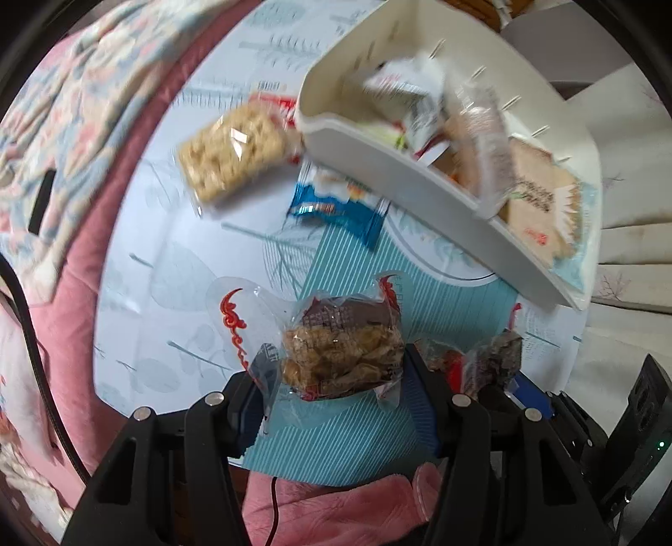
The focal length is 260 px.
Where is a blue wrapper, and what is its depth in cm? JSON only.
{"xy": [325, 194], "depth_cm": 20.4}
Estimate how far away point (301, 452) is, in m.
0.21
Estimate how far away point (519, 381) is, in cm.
15.7
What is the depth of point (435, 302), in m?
0.22
